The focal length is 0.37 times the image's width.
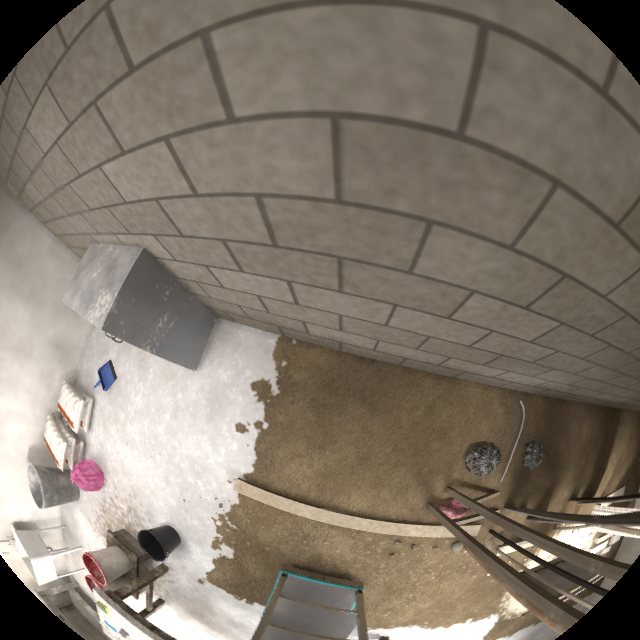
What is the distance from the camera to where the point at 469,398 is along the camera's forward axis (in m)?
1.36

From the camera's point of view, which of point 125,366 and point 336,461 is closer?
point 336,461

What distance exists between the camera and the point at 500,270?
0.47m

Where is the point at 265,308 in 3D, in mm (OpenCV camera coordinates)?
(-285, -60, 1227)

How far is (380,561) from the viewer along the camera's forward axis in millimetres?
971

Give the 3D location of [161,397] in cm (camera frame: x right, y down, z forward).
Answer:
(-124.7, 61.0, 152.8)

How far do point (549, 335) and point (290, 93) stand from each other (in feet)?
3.45

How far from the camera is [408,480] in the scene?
120.3 cm

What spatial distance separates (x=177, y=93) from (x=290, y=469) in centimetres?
173.3

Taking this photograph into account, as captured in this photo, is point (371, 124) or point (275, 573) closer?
point (371, 124)

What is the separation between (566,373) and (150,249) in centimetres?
230.3

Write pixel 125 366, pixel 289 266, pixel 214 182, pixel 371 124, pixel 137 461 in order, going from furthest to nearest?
pixel 125 366
pixel 137 461
pixel 289 266
pixel 214 182
pixel 371 124

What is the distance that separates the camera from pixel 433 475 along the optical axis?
119.3cm

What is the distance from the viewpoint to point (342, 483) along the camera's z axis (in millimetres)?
1240

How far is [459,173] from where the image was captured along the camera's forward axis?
30.7cm

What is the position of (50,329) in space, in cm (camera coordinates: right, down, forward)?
(-271.2, 9.6, 128.9)

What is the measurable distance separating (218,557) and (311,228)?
214.9 centimetres

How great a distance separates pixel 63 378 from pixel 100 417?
0.76 metres

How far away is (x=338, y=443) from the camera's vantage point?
134.5cm

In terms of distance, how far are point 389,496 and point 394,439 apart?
1.282 feet

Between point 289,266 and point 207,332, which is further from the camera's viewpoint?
point 207,332

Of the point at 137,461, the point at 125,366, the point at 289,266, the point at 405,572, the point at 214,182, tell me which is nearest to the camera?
the point at 214,182

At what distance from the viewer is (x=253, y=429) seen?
1.41 metres
